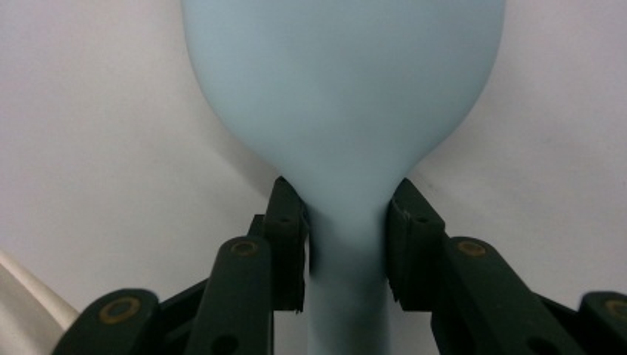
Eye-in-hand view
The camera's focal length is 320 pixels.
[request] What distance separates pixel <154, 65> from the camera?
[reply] 10.6 cm.
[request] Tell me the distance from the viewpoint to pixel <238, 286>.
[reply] 5.5 cm.
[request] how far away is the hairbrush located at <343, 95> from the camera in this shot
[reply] 6.4 cm.
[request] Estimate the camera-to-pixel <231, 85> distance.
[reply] 6.3 cm.
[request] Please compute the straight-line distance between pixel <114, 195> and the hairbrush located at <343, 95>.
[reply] 9.4 cm.
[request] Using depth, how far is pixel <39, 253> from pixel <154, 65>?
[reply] 8.2 cm.
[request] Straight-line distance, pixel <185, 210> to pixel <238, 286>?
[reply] 6.7 cm.
